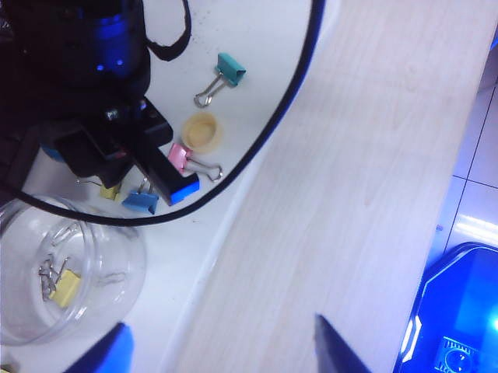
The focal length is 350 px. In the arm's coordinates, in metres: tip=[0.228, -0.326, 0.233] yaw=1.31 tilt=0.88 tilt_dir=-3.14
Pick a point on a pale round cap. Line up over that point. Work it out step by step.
Pale round cap: pixel (203, 132)
Where the gripper would land: (320, 318)
Offset right in the image ~ -0.082 m
Offset up in the image ~ 0.144 m
Image right, in the arm's axes = (cos(yaw), sin(yaw)) = (cos(1.31), sin(1.31)) = (0.258, 0.966)
Image up, in the arm's axes = (-sin(yaw), cos(yaw)) = (-0.966, 0.258)
Move = offset right * image right + offset up * image up = -0.082 * (0.258, 0.966) + 0.144 * (-0.966, 0.258) = (-0.160, -0.042) m
New position = tip + move = (0.228, -0.326) + (-0.160, -0.042) = (0.068, -0.368) m
Distance to move = sqrt((-0.160)**2 + (-0.042)**2) = 0.165 m
Already lined up (within 0.02 m)? 0.165 >= 0.02, so no
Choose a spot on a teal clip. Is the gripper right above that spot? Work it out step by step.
Teal clip: pixel (226, 74)
Where the gripper would land: (320, 318)
Offset right in the image ~ -0.063 m
Offset up in the image ~ 0.195 m
Image right, in the arm's axes = (cos(yaw), sin(yaw)) = (cos(1.31), sin(1.31)) = (0.258, 0.966)
Image up, in the arm's axes = (-sin(yaw), cos(yaw)) = (-0.966, 0.258)
Move = offset right * image right + offset up * image up = -0.063 * (0.258, 0.966) + 0.195 * (-0.966, 0.258) = (-0.205, -0.011) m
New position = tip + move = (0.228, -0.326) + (-0.205, -0.011) = (0.023, -0.337) m
Distance to move = sqrt((-0.205)**2 + (-0.011)**2) = 0.205 m
Lined up (within 0.02 m)? 0.205 >= 0.02, so no
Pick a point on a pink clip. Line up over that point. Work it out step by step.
Pink clip: pixel (180, 158)
Where the gripper would land: (320, 318)
Offset right in the image ~ -0.100 m
Offset up in the image ~ 0.121 m
Image right, in the arm's axes = (cos(yaw), sin(yaw)) = (cos(1.31), sin(1.31)) = (0.258, 0.966)
Image up, in the arm's axes = (-sin(yaw), cos(yaw)) = (-0.966, 0.258)
Move = offset right * image right + offset up * image up = -0.100 * (0.258, 0.966) + 0.121 * (-0.966, 0.258) = (-0.143, -0.065) m
New position = tip + move = (0.228, -0.326) + (-0.143, -0.065) = (0.085, -0.391) m
Distance to move = sqrt((-0.143)**2 + (-0.065)**2) = 0.157 m
Already lined up (within 0.02 m)? 0.157 >= 0.02, so no
